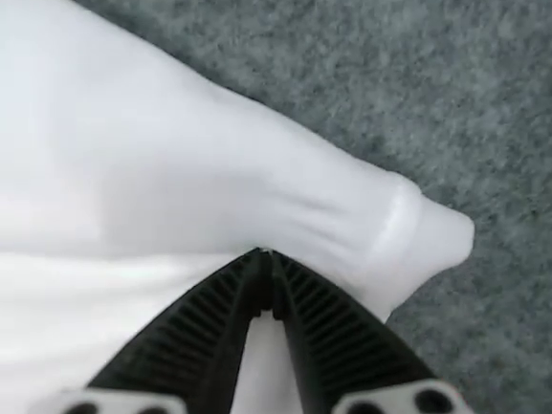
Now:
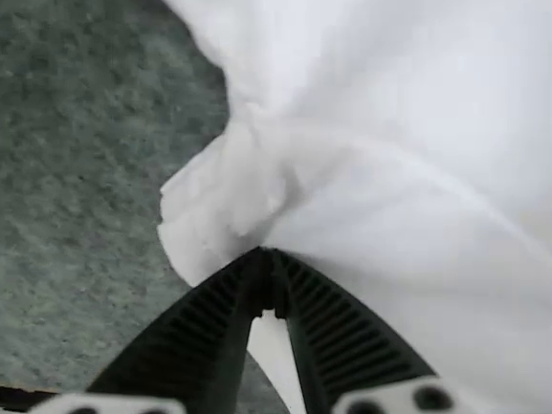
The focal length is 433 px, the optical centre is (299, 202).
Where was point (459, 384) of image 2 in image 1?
out of view
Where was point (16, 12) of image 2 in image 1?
out of view
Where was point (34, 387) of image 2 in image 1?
out of view
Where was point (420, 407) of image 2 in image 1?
on the gripper
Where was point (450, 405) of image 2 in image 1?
on the gripper
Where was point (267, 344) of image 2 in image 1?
out of view
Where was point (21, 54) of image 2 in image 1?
out of view
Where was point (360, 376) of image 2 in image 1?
on the gripper
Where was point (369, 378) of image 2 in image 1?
on the gripper
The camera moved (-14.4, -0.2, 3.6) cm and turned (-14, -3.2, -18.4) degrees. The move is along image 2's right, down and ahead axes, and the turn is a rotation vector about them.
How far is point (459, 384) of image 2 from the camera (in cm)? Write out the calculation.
Match in image 1: out of view, so can't triangulate
Depth by eye ≈ 13.9 cm
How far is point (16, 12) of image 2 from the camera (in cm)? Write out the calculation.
Match in image 1: out of view, so can't triangulate
Depth by eye ≈ 9.2 cm
